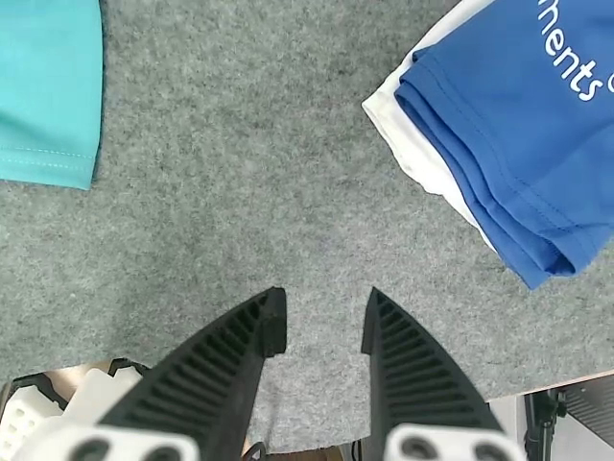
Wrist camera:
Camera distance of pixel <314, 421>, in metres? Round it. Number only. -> 0.29
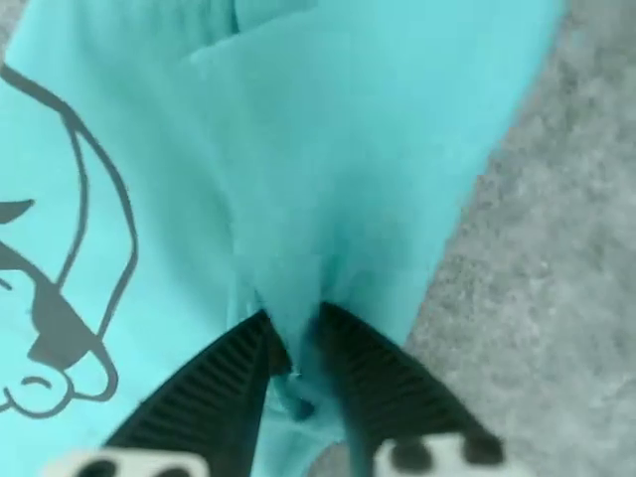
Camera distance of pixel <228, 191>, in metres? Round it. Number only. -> 0.13
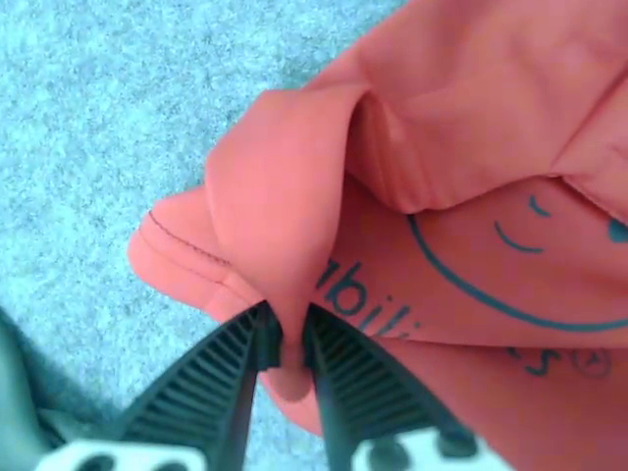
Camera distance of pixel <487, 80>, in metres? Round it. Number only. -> 0.15
